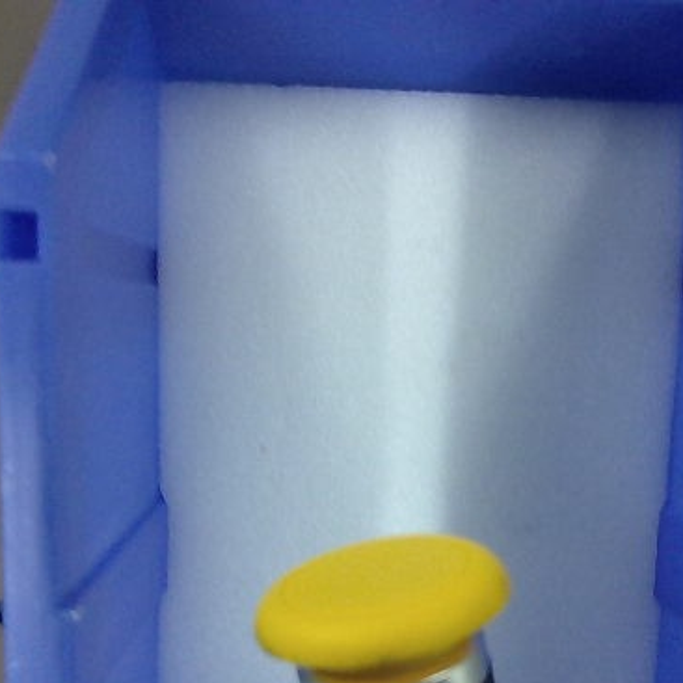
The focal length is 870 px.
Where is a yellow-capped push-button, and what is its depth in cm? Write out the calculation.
Position in the image: (380, 613)
Endpoints: (257, 622), (503, 603)
Span in the image = √((503 − 257)² + (622 − 603)²) = 247 px
Actual span ≈ 4.5 cm
Depth = focal length × actual span ÷ span in the image = 870 × 4.5 ÷ 247 = 15.9 cm
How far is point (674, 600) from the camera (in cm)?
29.0
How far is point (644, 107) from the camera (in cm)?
28.3
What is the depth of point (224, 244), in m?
0.279
